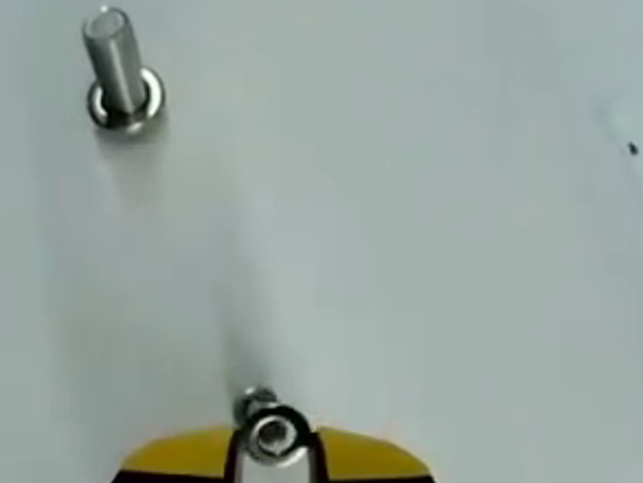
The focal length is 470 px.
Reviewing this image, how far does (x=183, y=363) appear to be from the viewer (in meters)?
0.181

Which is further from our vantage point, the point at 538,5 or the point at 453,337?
the point at 538,5

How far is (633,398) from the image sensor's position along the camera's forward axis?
0.228 meters

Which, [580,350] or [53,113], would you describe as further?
[580,350]

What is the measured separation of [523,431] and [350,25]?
0.236 metres

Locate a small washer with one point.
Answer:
[275, 437]

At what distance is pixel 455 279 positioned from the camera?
0.218 meters

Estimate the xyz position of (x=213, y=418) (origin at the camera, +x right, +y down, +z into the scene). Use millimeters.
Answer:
(-42, 73, 178)

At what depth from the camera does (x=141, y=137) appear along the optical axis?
0.662 ft

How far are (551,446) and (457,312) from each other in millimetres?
94

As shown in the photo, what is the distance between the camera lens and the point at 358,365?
19.7cm

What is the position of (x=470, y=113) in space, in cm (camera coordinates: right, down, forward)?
(8.5, -7.1, 24.7)

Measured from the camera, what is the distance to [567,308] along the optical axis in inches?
9.06

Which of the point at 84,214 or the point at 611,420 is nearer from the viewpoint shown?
the point at 84,214

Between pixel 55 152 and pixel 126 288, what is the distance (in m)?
0.075

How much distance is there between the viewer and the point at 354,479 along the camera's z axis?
0.087m

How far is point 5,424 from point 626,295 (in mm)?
338

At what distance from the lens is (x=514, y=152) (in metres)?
0.247
